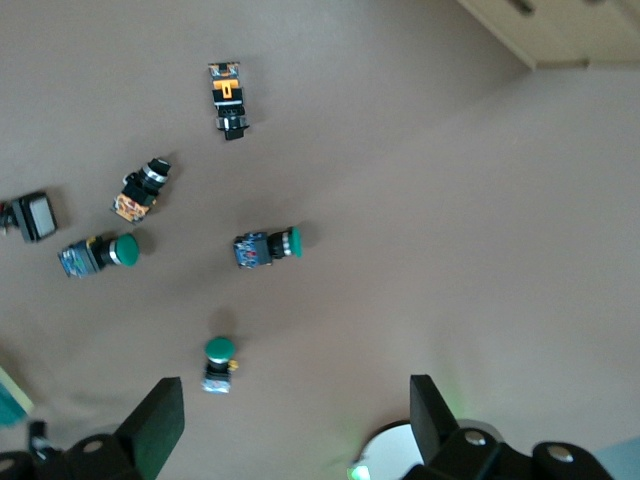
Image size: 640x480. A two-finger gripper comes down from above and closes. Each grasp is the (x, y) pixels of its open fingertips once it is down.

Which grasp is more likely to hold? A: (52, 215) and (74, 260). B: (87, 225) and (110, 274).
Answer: B

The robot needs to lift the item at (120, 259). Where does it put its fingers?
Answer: [[93, 227], [112, 271]]

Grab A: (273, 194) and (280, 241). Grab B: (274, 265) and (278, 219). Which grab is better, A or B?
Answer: B

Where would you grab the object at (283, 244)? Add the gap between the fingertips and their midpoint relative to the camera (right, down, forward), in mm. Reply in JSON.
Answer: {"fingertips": [[251, 215], [277, 269]], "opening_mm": 80, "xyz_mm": [-71, 3, 483]}

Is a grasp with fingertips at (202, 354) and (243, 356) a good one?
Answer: Yes

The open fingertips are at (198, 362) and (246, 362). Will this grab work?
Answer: Yes

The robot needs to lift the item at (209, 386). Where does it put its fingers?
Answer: [[199, 360], [244, 362]]

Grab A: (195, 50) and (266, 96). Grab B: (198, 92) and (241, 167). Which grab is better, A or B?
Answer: A

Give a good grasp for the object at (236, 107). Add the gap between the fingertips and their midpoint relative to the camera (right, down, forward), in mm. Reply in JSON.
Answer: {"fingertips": [[207, 103], [254, 99]], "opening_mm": 50, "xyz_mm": [-97, -149, 411]}

